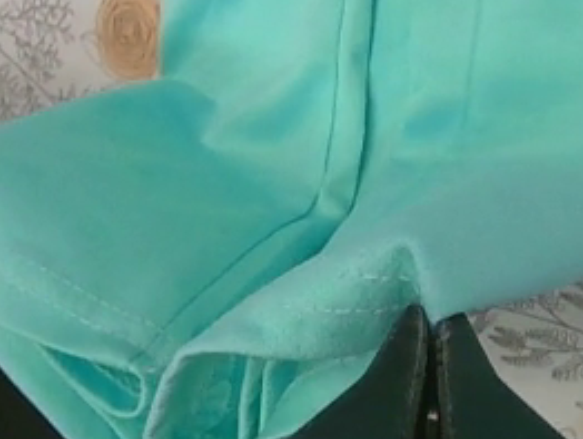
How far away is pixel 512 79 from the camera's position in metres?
0.263

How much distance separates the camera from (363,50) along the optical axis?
0.958 ft

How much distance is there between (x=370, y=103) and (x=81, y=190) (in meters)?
0.098

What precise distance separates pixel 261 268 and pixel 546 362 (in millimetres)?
98

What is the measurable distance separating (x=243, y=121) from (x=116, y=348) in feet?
0.400

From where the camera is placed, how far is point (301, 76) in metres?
0.306

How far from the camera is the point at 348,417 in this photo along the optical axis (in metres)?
0.096

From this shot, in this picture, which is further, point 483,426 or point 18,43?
point 18,43

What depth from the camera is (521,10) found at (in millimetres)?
259

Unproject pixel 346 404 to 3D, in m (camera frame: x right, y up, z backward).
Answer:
(0.006, -0.021, -0.101)

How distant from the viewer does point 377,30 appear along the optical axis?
291mm

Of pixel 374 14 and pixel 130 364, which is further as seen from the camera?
pixel 374 14

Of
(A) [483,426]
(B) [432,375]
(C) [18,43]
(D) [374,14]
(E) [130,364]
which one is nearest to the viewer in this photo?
(A) [483,426]

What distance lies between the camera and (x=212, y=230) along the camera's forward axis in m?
0.263

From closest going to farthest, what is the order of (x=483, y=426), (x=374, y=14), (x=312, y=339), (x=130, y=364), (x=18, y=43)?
(x=483, y=426) → (x=312, y=339) → (x=130, y=364) → (x=374, y=14) → (x=18, y=43)

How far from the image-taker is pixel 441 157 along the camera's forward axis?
277 mm

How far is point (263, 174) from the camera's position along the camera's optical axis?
304mm

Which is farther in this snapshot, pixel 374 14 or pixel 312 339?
pixel 374 14

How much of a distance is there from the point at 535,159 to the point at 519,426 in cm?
17.0

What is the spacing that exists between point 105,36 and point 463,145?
172mm

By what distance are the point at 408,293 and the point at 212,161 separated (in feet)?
0.512

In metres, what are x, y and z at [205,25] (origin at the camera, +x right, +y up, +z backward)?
(-0.031, 0.073, -0.340)

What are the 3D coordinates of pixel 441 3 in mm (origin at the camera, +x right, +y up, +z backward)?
(48, 69, -274)
